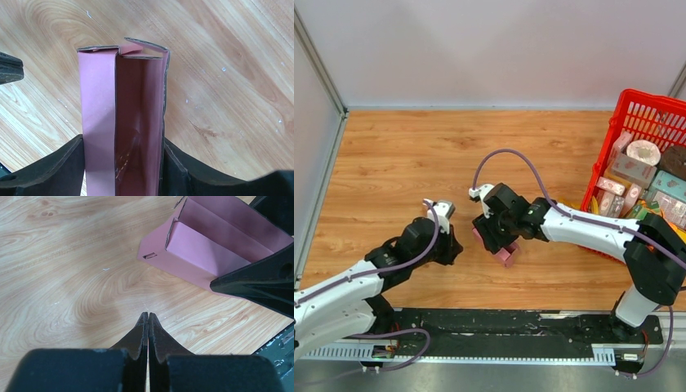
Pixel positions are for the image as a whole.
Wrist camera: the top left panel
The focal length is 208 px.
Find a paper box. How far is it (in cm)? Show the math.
Location: (98, 96)
Edges: (82, 134), (163, 134)
Apparent size = 163 - 82 = 81 px
Actual size: about 4.9 cm
Depth = focal length * actual size / apparent size = 208 * 4.9 / 81 = 12.6 cm
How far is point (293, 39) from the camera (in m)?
0.161
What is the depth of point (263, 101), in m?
0.179
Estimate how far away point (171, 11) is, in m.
0.169
